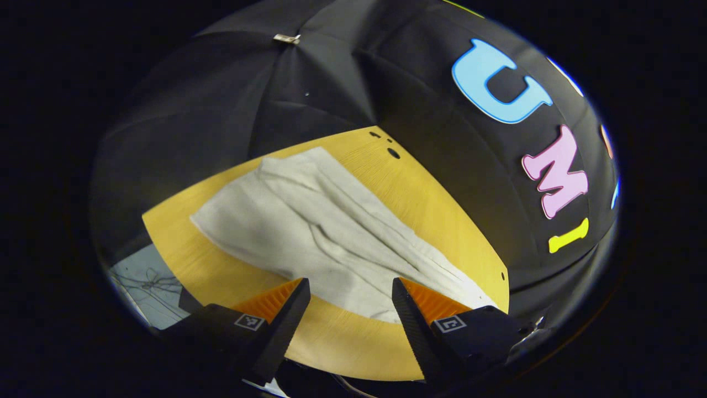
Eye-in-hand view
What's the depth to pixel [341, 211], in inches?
approx. 10.5 in
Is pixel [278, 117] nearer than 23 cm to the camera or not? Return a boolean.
false
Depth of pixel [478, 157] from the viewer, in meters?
approx. 0.475 m
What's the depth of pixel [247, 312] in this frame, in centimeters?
approx. 7.0 cm
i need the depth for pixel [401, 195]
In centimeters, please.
approx. 42.3 cm
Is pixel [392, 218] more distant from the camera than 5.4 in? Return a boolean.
true
